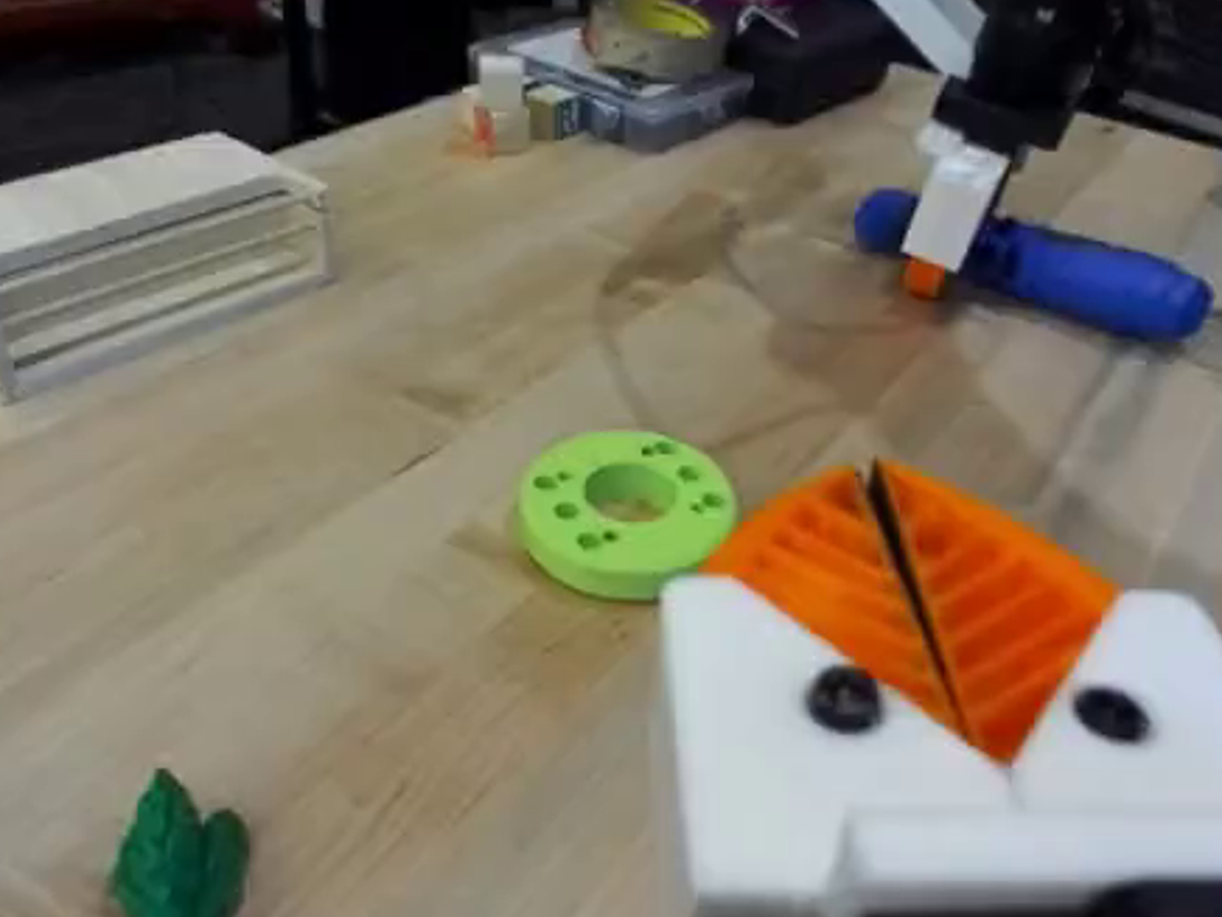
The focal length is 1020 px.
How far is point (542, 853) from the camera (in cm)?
30.6
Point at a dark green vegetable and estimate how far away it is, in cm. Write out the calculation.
Position in the image: (186, 859)
Opposite edges: (122, 848), (243, 893)
Size in the image = sqrt((243 - 122)^2 + (893 - 848)^2) = 129 px
Actual size ≈ 3.4 cm
Depth = focal length * actual size / size in the image = 1020 * 3.4 / 129 = 26.9 cm
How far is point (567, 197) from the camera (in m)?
0.679
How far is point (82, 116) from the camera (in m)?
2.897
